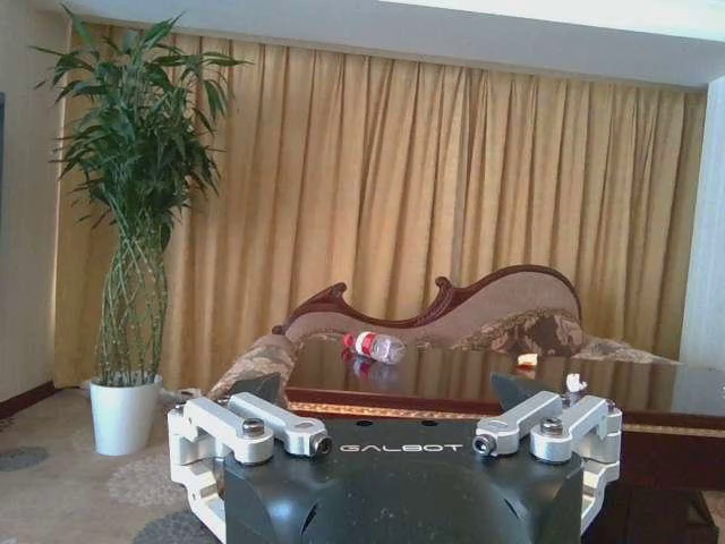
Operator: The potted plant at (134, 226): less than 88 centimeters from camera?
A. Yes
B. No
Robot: B
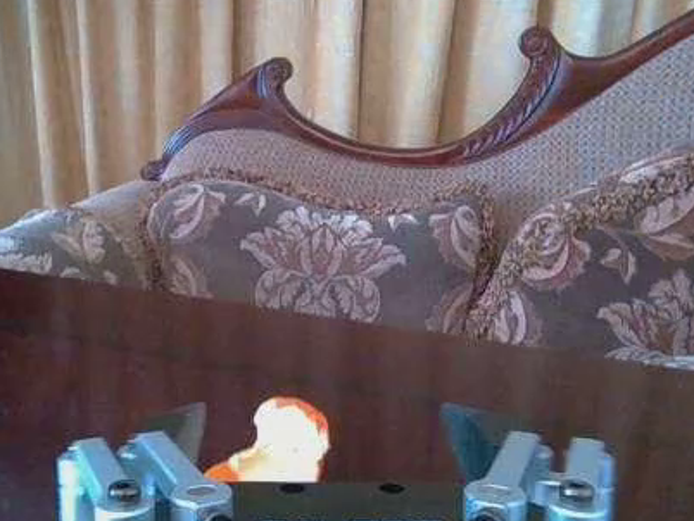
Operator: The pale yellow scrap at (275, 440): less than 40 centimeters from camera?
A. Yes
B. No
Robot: A
